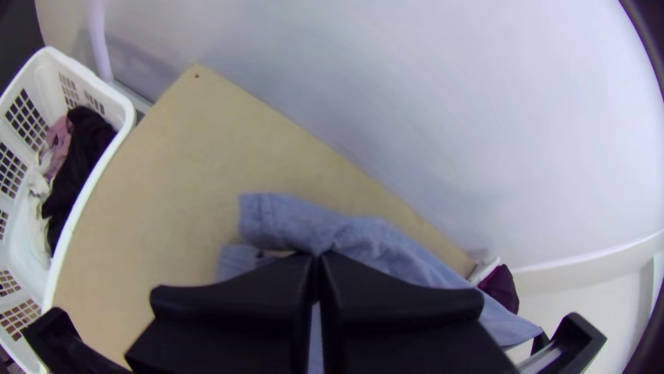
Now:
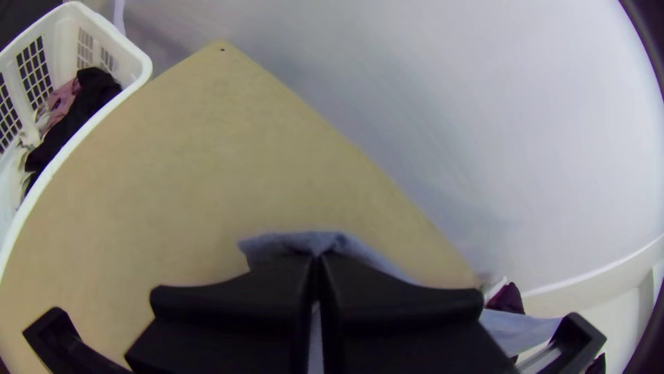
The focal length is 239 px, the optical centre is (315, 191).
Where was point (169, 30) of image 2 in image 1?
[148, 49]
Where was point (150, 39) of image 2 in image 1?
[133, 57]
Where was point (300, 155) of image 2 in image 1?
[281, 173]
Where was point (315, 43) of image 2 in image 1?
[288, 54]
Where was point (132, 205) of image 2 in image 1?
[144, 244]
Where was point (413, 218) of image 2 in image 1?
[397, 212]
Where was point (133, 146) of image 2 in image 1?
[134, 193]
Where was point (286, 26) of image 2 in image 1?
[258, 40]
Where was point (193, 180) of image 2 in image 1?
[189, 215]
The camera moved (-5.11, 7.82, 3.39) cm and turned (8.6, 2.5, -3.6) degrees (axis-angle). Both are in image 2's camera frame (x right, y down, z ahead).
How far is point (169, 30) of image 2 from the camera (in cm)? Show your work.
Same point in image 1: (148, 49)
Lens distortion: too large to triangulate
Depth by eye ≈ 40.3 cm
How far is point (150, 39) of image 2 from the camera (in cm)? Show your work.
Same point in image 1: (133, 57)
Lens distortion: too large to triangulate
Depth by eye ≈ 42.8 cm
